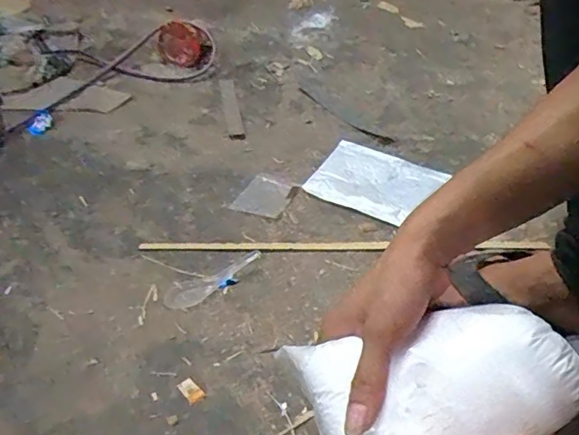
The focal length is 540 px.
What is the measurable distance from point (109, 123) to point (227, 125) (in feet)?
0.53

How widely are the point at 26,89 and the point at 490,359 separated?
2.609ft

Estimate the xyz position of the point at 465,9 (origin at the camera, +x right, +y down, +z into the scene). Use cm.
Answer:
(40.7, -48.1, 122.0)

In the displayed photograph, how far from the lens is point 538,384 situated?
326mm

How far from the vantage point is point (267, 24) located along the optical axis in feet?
3.68

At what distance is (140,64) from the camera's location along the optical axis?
91.9 centimetres

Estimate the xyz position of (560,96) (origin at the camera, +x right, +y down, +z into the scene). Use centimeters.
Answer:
(17.6, -7.9, 33.8)

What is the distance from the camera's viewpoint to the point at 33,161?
72.8cm

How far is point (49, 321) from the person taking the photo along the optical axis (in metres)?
0.52

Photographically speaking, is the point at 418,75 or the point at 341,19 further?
the point at 341,19

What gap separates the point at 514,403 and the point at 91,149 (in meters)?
0.62

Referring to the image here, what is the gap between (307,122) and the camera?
809 millimetres

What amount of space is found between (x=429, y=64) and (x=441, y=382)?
0.80 m

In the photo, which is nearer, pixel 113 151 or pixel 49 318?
pixel 49 318

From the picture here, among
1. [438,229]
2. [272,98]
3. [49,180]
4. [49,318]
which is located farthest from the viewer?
[272,98]

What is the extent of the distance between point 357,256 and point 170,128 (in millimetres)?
352

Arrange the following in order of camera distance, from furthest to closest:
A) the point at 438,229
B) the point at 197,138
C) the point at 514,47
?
the point at 514,47 > the point at 197,138 > the point at 438,229

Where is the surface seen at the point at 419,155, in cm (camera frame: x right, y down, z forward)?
(18.3, -8.7, 75.1)

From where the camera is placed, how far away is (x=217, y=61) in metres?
0.92

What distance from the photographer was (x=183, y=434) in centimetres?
43.2

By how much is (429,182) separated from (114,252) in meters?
0.38

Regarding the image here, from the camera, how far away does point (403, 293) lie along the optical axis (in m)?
0.34

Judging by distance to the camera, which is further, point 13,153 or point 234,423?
point 13,153
